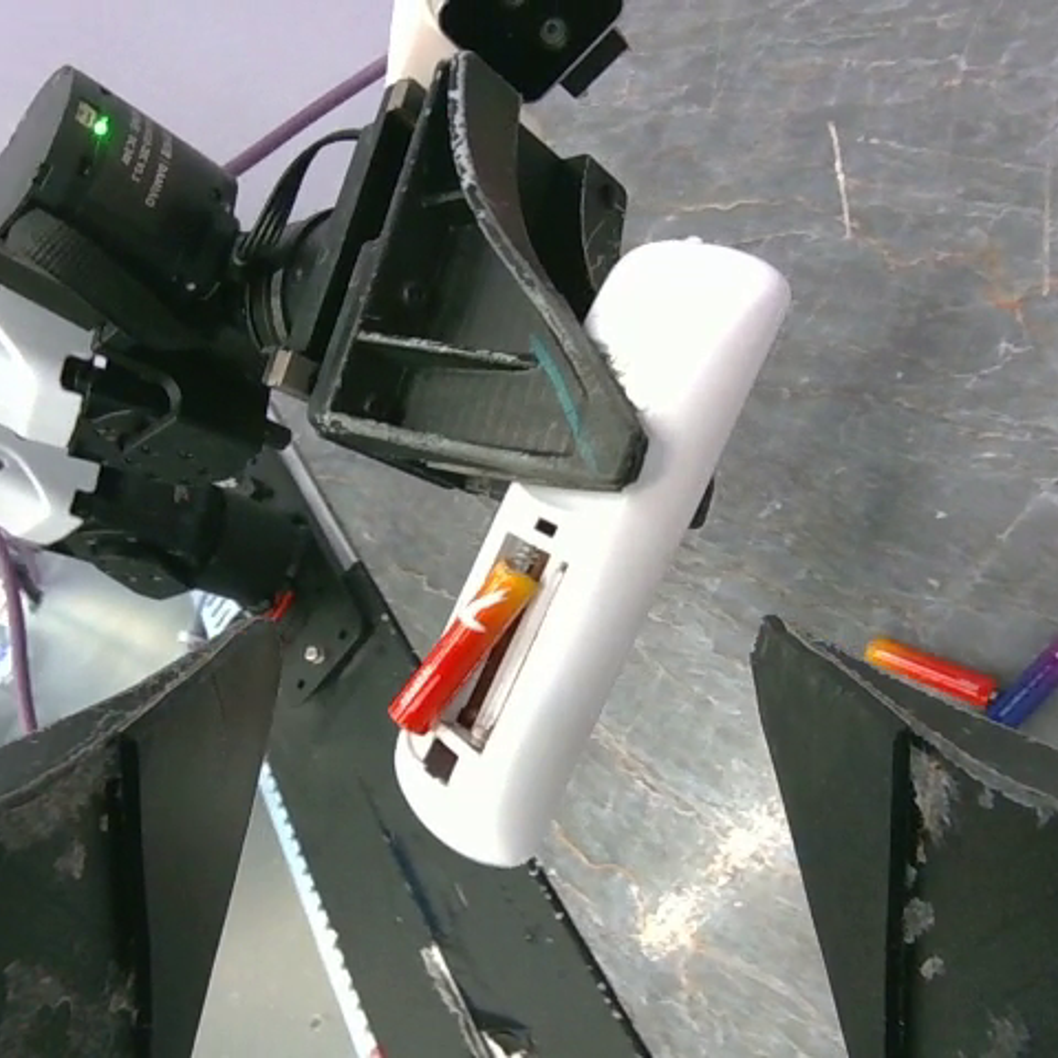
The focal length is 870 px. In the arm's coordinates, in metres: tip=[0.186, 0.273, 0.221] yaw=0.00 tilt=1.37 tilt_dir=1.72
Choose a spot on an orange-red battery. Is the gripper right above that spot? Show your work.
Orange-red battery: pixel (481, 622)
Going straight down, the gripper lands at: (621, 682)
Error right in the image ≈ -0.026 m
Error up in the image ≈ 0.015 m
Image right, in the arm's axes = (cos(yaw), sin(yaw)) = (cos(0.00), sin(0.00)) = (1.000, 0.000)
Image up, in the arm's axes = (-sin(yaw), cos(yaw)) = (0.000, 1.000)
Move = error right × image right + error up × image up = -0.026 × (1.000, 0.000) + 0.015 × (0.000, 1.000) = (-0.026, 0.015) m
Target = tip + move = (0.186, 0.273) + (-0.026, 0.015) = (0.160, 0.288) m
Length of the move = √((-0.026)² + 0.015²) = 0.030 m
Lined up (within 0.02 m)? 0.030 ≥ 0.02, so no
